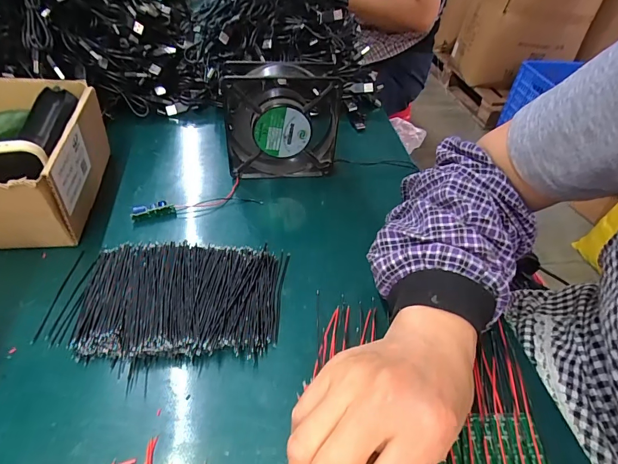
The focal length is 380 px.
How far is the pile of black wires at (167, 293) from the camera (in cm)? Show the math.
Endpoints: (80, 304), (280, 303)
Physical size: about 16.6 cm
Size in the image = sqrt((280 - 80)^2 + (304 - 303)^2) = 200 px
Depth = focal length * physical size / size in the image = 380 * 16.6 / 200 = 31.5 cm
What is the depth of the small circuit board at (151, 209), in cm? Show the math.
Endpoints: (130, 216), (175, 205)
Physical size: about 4.7 cm
Size in the image = sqrt((175 - 130)^2 + (216 - 205)^2) = 46 px
Depth = focal length * physical size / size in the image = 380 * 4.7 / 46 = 38.8 cm
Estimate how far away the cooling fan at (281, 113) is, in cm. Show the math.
Endpoints: (224, 119), (339, 119)
Physical size: about 12.8 cm
Size in the image = 339 - 224 = 115 px
Depth = focal length * physical size / size in the image = 380 * 12.8 / 115 = 42.3 cm
